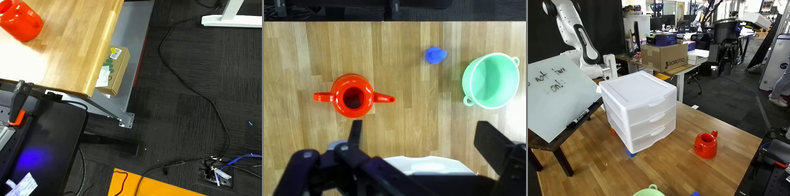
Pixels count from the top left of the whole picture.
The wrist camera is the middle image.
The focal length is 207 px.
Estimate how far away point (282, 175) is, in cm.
9.2
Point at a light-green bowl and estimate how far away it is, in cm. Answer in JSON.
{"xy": [496, 82], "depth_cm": 62.2}
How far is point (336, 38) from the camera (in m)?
0.533
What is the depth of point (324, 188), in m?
0.113
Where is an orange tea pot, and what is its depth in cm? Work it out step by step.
Pixel: (341, 105)
Edge pixels: (344, 116), (365, 77)
Size in the image = √((365 − 344)² + (116 − 77)²) = 44 px
True size ≈ 10.5 cm
Distance = focal length × true size ÷ size in the image = 207 × 10.5 ÷ 44 = 49.4 cm
